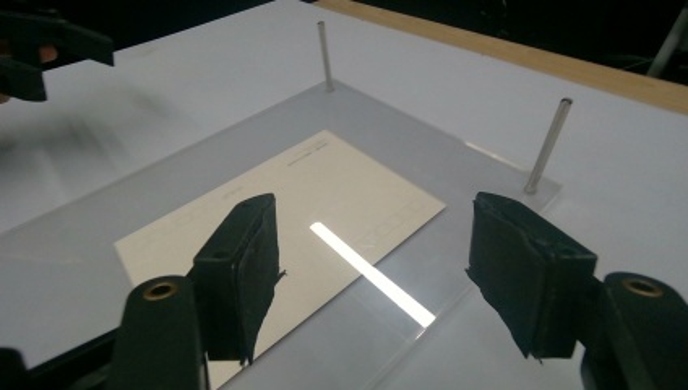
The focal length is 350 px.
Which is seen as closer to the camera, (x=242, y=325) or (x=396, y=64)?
(x=242, y=325)

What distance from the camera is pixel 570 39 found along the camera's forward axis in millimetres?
1514

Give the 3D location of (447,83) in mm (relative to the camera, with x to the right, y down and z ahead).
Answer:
(106, -114, 356)

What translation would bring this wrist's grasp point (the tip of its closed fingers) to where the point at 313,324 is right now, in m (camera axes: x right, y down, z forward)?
(-0.024, 0.059, 0.073)

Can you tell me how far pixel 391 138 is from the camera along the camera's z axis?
0.296m

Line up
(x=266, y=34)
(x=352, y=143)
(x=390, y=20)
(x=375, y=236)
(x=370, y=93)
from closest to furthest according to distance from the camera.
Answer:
(x=375, y=236)
(x=352, y=143)
(x=370, y=93)
(x=266, y=34)
(x=390, y=20)

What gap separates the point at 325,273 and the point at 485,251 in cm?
12.9

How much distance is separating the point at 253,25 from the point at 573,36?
1547 millimetres

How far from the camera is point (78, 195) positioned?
0.272 metres

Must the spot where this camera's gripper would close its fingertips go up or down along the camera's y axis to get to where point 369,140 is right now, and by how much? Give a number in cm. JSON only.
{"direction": "up", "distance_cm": 5.5}

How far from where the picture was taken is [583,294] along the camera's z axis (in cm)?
6.8

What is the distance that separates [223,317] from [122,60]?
0.513 m

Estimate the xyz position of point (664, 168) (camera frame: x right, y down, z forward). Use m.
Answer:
(0.230, -0.020, 0.250)

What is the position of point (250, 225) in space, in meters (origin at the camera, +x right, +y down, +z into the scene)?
(-0.021, 0.007, 0.079)

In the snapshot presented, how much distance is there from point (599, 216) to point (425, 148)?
125mm

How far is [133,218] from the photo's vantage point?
0.819 ft

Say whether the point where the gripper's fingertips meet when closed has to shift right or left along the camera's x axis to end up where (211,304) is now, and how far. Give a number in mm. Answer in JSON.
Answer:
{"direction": "left", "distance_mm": 34}

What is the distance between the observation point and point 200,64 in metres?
0.436

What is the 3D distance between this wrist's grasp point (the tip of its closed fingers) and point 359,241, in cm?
11.1

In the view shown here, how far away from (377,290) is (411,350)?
37 mm

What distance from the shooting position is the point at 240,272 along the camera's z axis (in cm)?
6.8

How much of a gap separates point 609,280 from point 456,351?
121 millimetres

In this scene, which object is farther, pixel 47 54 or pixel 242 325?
pixel 47 54

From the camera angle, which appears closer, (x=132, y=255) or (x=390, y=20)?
(x=132, y=255)

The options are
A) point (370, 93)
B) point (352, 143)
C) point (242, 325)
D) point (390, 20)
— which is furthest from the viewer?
point (390, 20)

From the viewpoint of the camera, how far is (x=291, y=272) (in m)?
0.209

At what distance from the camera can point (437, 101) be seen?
1.094ft
